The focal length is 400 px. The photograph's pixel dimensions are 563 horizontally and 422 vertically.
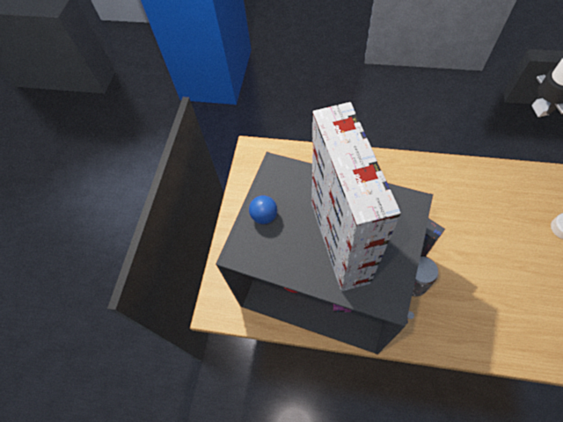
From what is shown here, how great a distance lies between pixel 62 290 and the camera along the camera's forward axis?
1866 millimetres

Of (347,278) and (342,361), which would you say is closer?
(347,278)

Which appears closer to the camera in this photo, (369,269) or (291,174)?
(369,269)

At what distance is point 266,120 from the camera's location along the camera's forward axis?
2.27m

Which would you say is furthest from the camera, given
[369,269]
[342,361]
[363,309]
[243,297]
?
[342,361]

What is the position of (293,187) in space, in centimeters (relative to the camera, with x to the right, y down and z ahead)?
(2.5, -5.0, 85.4)

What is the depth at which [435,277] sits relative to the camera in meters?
0.96

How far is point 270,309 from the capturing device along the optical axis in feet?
3.45

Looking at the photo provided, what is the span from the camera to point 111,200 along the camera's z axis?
6.829 ft

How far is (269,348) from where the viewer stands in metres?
1.69

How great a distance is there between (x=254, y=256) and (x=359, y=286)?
20.7 centimetres

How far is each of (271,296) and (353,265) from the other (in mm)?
480

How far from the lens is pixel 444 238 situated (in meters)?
1.12

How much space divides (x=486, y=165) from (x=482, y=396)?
932 mm

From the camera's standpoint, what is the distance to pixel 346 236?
0.57 meters

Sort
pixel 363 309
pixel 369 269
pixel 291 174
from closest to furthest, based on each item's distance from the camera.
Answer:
pixel 369 269
pixel 363 309
pixel 291 174

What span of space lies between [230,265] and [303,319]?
34.4 cm

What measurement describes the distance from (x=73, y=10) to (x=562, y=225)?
236.0cm

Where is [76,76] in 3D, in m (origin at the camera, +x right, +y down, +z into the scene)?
(-1.196, -0.784, 2.350)

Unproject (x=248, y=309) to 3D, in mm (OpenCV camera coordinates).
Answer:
(-87, 258, 1056)

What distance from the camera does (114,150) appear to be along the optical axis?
2.24m

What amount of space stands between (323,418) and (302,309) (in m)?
0.75

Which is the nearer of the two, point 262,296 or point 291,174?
point 291,174
